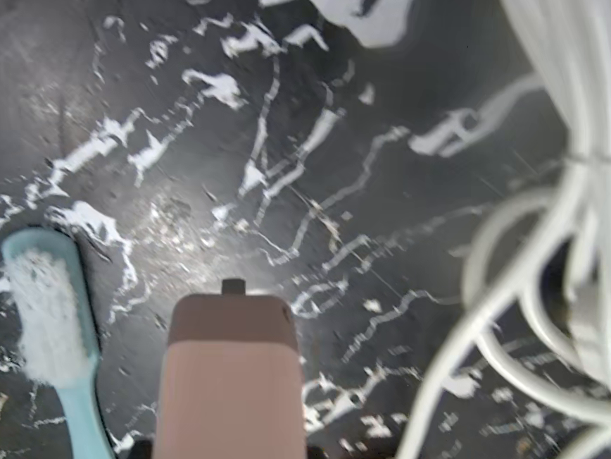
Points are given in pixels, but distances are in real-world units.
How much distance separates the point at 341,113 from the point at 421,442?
14.9 centimetres

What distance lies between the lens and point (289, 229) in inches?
7.75

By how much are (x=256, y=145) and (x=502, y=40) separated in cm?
9.0

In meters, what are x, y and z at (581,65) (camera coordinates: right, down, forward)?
(0.071, -0.040, 0.134)

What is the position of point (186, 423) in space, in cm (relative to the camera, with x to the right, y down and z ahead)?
(-2.1, 3.1, 8.1)

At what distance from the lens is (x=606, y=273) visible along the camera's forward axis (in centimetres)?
15.8

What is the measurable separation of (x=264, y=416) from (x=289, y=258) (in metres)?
0.12

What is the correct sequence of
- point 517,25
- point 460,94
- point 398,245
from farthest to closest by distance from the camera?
point 398,245
point 460,94
point 517,25

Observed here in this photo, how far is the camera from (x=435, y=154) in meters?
0.18

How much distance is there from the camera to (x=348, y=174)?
18.7 cm

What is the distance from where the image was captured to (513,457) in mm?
255

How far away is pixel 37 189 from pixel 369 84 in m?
0.14

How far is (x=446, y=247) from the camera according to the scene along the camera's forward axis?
0.663 feet

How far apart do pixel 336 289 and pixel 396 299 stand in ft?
0.09

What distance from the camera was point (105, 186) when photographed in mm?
185

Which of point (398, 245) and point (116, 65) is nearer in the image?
point (116, 65)

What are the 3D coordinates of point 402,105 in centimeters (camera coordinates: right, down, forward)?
(3.4, -4.2, 17.6)

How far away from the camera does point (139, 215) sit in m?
0.19

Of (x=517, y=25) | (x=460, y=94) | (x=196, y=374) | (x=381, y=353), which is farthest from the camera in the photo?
(x=381, y=353)

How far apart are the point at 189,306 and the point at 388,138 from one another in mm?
110

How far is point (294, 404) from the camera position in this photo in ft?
0.29

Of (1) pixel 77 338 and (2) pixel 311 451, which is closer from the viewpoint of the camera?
(2) pixel 311 451
